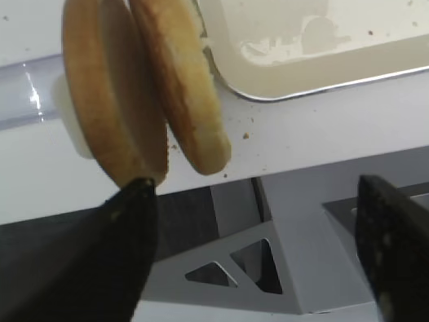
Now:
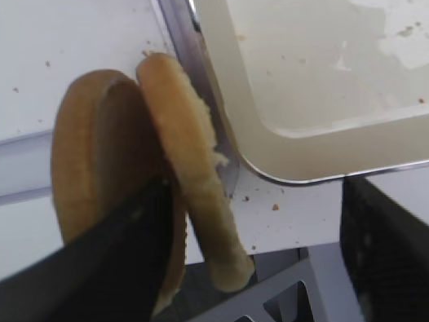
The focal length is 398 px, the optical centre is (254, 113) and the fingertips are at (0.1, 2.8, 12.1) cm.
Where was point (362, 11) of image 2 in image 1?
out of view
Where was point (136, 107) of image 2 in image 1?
[125, 23]
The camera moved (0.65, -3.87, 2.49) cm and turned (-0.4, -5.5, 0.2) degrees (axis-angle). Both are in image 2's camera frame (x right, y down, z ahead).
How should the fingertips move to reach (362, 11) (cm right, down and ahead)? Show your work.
Match in image 1: out of view, so can't triangulate
Estimated depth ≈ 16.4 cm
Right of the camera = (x - centre x) × depth / focal length = (362 - 254) × 16.4 / 398 = 4.5 cm
Down from the camera = (y - centre y) × depth / focal length = (11 - 113) × 16.4 / 398 = -4.2 cm
Offset = (right, down, depth) - fingertips = (4.5, -4.2, 16.4) - (0.1, 2.8, 12.1) = (4.4, -7.0, 4.3) cm
Between the fingers? no
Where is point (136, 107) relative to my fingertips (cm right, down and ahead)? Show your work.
Match in image 1: (125, 23)
Lens distortion: small
Without the rotation = (125, 23) rotated by (0.4, 5.5, -0.2) degrees = (166, 23)
Disparity in y = 23 - 107 = -84 px
Pixels from centre = 23 - 113 = -90 px
Depth = (focal length × move down - pixels from centre × move ahead) / disparity = (398 × (-3.87) - (-90) × 2.49) / (-84) = (-1540.26 - (-224.1)) / (-84) = -1316.16 / (-84) = 15.7 cm
Right of the camera = (x - centre x) × depth / focal length = (136 - 254) × 15.7 / 398 = -4.7 cm
Down from the camera = (y - centre y) × depth / focal length = (107 - 113) × 15.7 / 398 = -0.2 cm
Offset = (right, down, depth) - fingertips = (-4.7, -0.2, 15.7) - (0.1, 2.8, 12.1) = (-4.8, -3.0, 3.6) cm
Between the fingers? no
